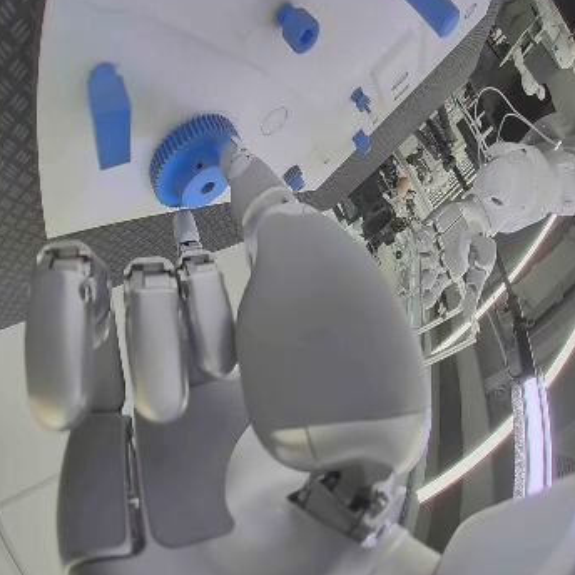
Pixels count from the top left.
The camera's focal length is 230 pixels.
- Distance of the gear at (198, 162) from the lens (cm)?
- 11.4 centimeters
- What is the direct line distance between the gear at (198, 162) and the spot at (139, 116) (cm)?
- 4.2 centimeters
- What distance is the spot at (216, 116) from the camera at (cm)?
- 10.8 centimeters
